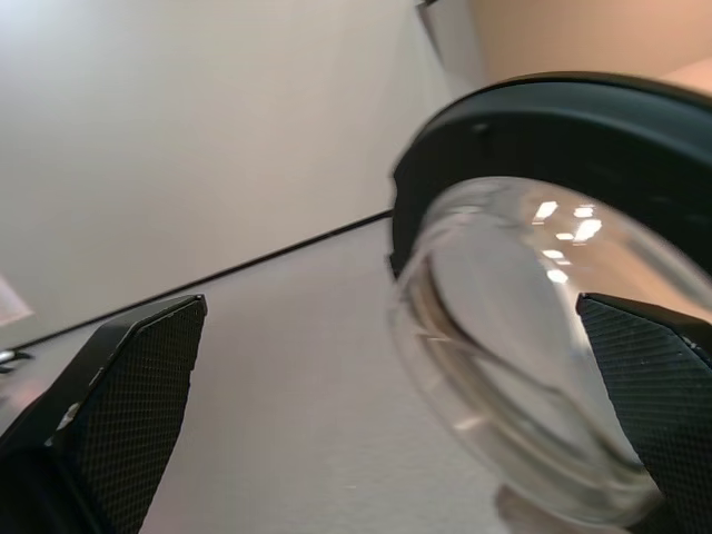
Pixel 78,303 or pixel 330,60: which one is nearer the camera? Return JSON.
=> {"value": "pixel 330,60"}
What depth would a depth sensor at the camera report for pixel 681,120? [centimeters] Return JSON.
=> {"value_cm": 21}
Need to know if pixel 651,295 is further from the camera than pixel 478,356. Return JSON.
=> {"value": false}
